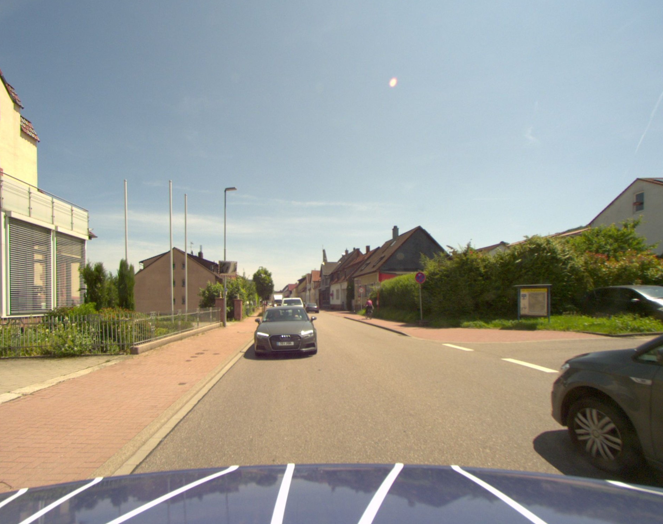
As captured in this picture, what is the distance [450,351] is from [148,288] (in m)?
49.4

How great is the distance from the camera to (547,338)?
12410mm

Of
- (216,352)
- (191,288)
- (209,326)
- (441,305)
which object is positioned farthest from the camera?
(191,288)

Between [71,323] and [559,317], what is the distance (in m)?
19.9

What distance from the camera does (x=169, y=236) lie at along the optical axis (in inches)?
547

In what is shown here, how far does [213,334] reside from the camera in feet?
47.8

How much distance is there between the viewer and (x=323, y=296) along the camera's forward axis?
69.0 meters

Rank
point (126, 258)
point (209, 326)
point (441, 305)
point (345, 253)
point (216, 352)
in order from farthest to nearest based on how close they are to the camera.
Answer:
point (345, 253)
point (441, 305)
point (209, 326)
point (126, 258)
point (216, 352)

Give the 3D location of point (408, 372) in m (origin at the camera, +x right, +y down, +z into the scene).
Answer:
(1.69, 2.48, 7.13)

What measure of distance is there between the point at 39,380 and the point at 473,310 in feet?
56.4

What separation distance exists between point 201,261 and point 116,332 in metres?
44.4

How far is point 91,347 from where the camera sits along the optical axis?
7.93 m

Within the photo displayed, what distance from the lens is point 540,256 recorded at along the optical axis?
16095 millimetres

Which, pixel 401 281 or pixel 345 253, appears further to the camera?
pixel 345 253

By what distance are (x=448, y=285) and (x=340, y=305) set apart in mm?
34999

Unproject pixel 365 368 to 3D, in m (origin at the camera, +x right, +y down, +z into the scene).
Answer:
(0.78, 2.54, 7.49)

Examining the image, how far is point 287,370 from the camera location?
24.2 feet

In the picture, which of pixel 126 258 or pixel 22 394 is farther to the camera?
pixel 126 258

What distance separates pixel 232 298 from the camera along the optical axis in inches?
989

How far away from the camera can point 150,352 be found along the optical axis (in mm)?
8786

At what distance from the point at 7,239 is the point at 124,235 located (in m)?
4.51

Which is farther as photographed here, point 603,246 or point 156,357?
point 603,246

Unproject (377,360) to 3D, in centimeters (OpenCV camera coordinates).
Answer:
(124, 268, 863)
